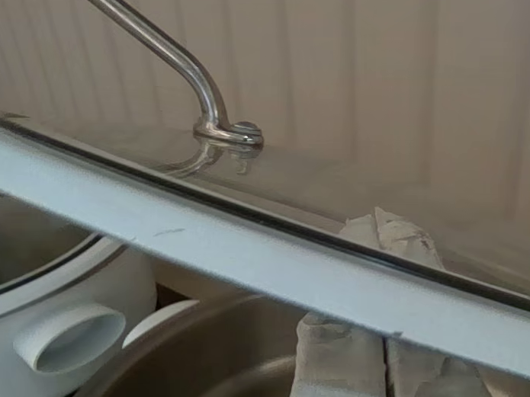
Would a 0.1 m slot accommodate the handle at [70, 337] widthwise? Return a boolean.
true

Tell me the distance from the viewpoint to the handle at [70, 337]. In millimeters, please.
415 mm from the camera.

